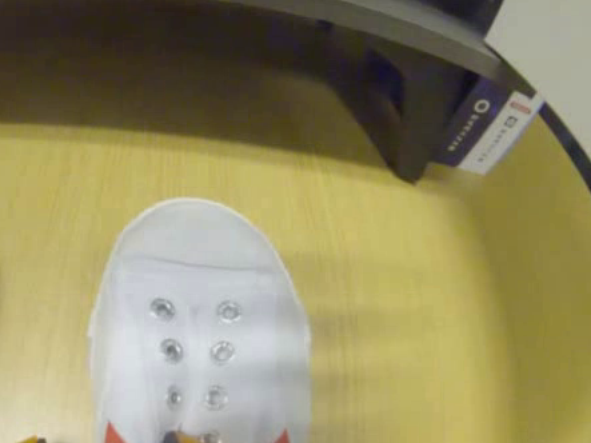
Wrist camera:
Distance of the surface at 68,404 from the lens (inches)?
5.4
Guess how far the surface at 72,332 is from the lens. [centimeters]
15.5
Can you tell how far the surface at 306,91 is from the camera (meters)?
0.341
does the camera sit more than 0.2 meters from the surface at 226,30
yes
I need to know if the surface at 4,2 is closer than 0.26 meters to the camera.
no
